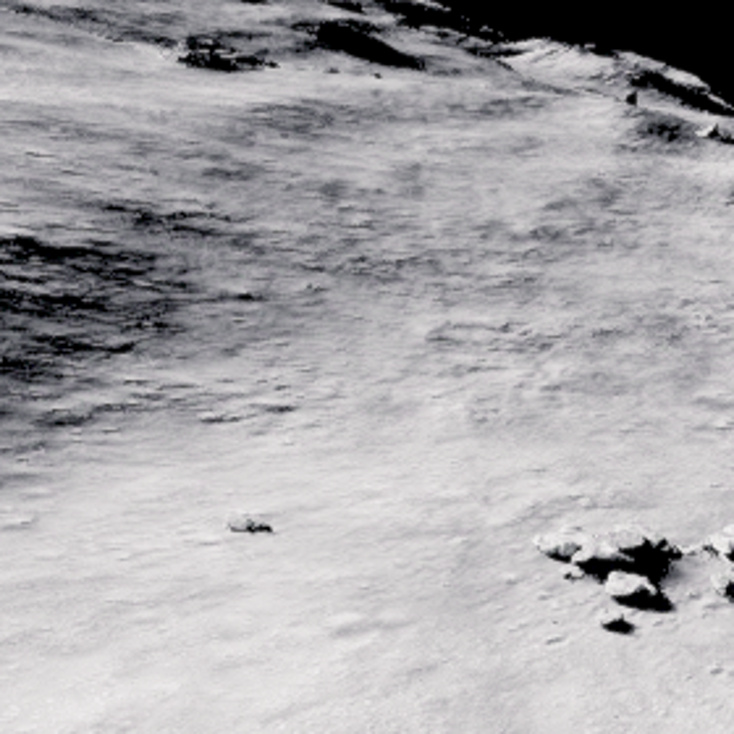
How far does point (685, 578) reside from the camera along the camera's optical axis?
57.2 ft

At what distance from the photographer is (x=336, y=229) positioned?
5018 centimetres

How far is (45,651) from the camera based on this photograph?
47.8 ft

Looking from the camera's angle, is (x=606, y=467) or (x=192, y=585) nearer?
(x=192, y=585)

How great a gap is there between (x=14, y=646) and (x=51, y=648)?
0.51 m

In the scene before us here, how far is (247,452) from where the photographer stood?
943 inches

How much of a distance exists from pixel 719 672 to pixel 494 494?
8.50 metres

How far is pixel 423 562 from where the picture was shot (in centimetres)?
1803

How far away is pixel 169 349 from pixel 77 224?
11.8m

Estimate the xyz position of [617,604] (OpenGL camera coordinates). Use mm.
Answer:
(4743, -4292, -16298)

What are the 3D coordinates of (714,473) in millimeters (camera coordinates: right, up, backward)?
(10224, -3109, -24424)

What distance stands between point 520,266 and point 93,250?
25.5 meters

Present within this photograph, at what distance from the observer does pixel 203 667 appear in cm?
1423

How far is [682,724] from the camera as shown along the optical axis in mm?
12641

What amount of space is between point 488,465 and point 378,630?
947cm

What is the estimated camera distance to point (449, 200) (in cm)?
6444

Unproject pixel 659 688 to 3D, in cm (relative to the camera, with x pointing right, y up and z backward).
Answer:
(456, -479, -1358)

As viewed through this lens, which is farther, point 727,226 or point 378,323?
point 727,226

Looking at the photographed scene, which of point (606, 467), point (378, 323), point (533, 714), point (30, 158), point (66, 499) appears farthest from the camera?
point (30, 158)

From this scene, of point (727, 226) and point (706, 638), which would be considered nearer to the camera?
point (706, 638)

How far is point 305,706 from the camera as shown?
13.3 metres

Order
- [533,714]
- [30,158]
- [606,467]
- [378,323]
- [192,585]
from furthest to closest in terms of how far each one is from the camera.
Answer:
1. [30,158]
2. [378,323]
3. [606,467]
4. [192,585]
5. [533,714]

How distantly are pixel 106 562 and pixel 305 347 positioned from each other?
636 inches
